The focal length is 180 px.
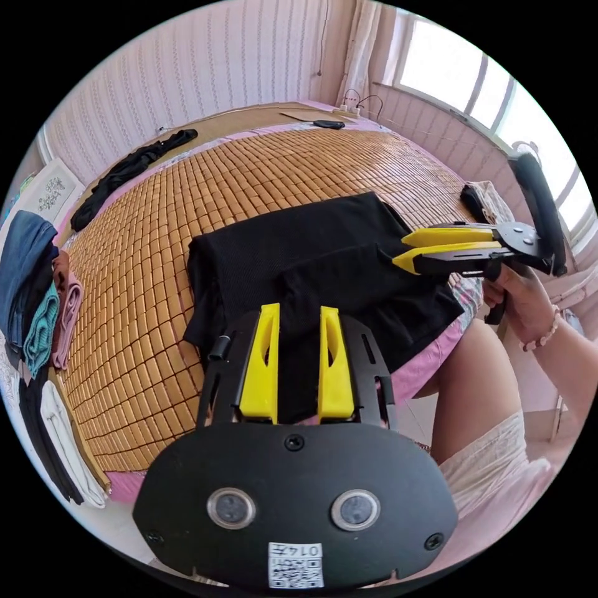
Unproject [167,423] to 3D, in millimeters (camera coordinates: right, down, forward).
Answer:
(-180, 159, 160)

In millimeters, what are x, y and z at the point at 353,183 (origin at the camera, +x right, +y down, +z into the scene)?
(128, -296, 356)

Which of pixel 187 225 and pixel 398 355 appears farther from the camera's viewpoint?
pixel 187 225

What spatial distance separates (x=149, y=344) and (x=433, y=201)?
2.375 ft

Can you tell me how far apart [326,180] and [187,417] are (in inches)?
20.29

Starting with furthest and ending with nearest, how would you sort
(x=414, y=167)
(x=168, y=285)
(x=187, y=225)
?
(x=414, y=167)
(x=187, y=225)
(x=168, y=285)

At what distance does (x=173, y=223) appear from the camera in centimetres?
28.1

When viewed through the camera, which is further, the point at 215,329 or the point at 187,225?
the point at 187,225

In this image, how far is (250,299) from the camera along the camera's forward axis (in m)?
0.202

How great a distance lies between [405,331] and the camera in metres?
0.215

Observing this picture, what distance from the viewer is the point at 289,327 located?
0.655ft

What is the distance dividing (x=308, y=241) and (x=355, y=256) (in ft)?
0.227

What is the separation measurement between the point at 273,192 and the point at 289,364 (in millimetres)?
336

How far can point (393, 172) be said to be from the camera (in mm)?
407

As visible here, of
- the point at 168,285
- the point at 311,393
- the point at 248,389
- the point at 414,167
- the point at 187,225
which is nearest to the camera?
the point at 248,389

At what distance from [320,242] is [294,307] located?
0.103 meters

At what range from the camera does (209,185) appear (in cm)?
33.1

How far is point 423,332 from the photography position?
220 mm

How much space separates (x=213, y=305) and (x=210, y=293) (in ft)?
0.063

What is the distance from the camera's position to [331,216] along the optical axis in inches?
10.14

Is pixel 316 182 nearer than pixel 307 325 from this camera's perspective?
No

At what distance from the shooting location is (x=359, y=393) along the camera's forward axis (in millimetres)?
65

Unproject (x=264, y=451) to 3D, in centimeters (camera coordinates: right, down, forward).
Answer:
(-1.1, 4.5, 4.2)
